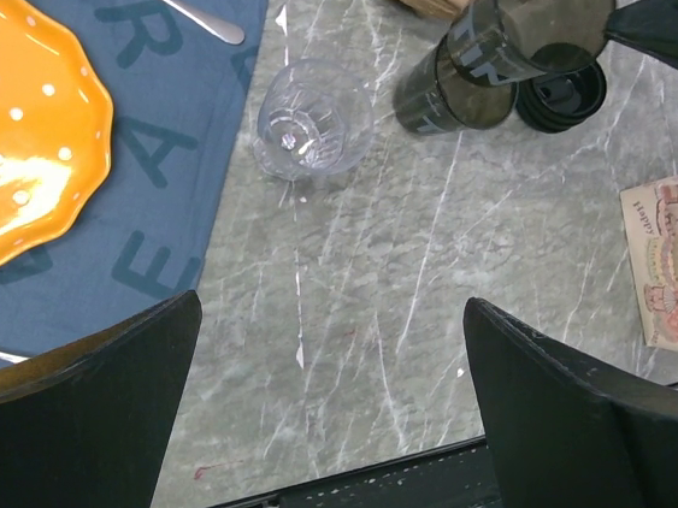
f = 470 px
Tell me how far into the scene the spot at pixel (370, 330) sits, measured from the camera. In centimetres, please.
45.3 centimetres.

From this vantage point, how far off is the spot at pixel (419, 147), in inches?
18.8 inches.

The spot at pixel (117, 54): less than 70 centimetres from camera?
Yes.

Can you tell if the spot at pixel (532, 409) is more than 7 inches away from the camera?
No.

